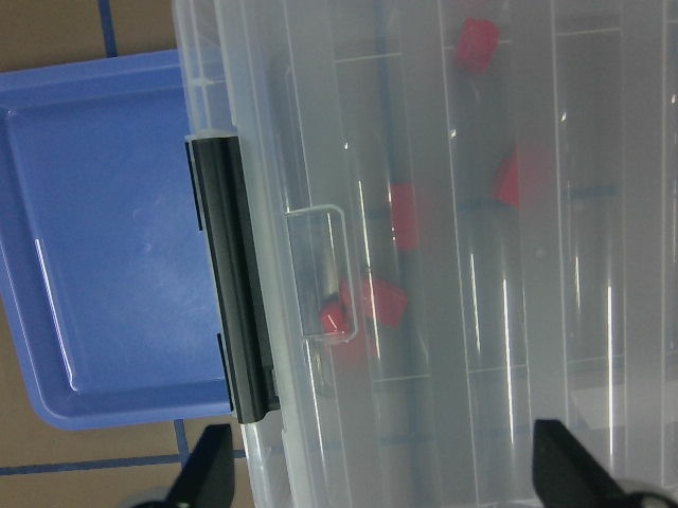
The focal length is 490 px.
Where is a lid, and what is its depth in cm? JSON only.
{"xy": [107, 286], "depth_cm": 46.3}
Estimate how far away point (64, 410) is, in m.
0.474
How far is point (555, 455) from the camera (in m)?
0.129
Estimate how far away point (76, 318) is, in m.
0.470
